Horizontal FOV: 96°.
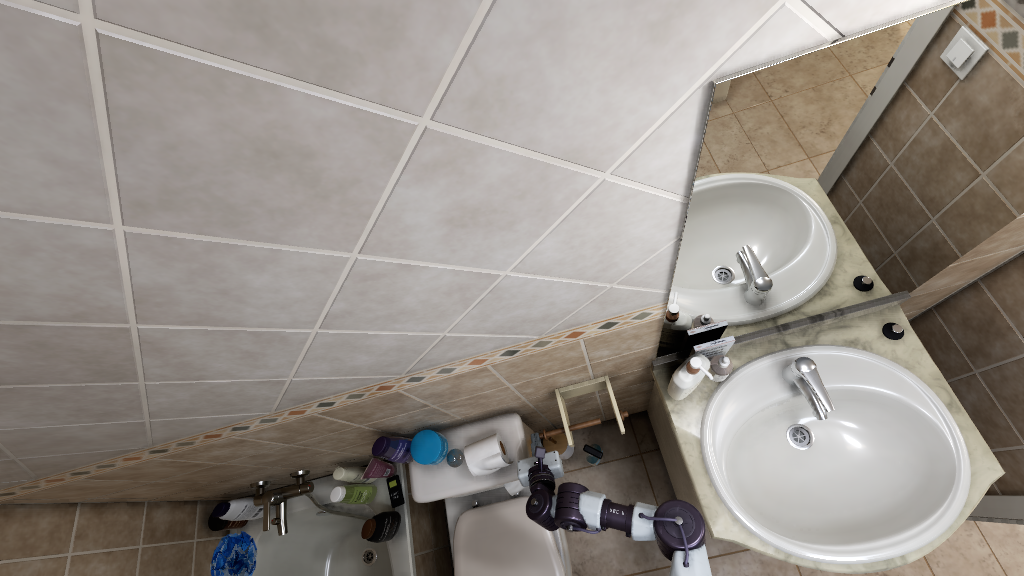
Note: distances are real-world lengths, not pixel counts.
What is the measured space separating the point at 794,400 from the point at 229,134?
1313 millimetres

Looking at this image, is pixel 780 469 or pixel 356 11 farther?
pixel 780 469

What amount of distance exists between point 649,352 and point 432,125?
0.913 m

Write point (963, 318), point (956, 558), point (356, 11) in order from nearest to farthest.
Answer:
point (356, 11)
point (963, 318)
point (956, 558)

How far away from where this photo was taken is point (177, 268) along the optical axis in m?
0.464

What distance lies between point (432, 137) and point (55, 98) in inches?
9.40

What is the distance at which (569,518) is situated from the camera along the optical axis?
97.8cm

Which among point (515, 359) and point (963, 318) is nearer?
point (515, 359)

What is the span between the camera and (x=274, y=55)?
29.5 centimetres

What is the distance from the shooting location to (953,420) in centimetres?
105.2

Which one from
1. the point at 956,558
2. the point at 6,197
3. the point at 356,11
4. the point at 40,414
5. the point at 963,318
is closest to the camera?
the point at 356,11

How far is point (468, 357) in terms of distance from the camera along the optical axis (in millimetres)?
894

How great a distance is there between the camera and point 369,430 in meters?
1.243

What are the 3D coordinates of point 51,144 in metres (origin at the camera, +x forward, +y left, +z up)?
(0.316, 0.315, 0.098)

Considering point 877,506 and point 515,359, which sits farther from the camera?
point 877,506

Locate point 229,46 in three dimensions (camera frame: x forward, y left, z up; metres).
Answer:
(0.284, 0.173, 0.148)

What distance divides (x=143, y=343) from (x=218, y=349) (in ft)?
0.272

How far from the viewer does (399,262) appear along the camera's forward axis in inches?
21.28

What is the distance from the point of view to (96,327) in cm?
52.6

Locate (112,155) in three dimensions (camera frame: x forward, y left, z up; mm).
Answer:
(335, 290, 96)

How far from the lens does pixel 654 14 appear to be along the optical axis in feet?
1.068

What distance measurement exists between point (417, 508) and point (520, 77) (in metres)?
1.736

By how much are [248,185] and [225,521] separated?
5.581 feet
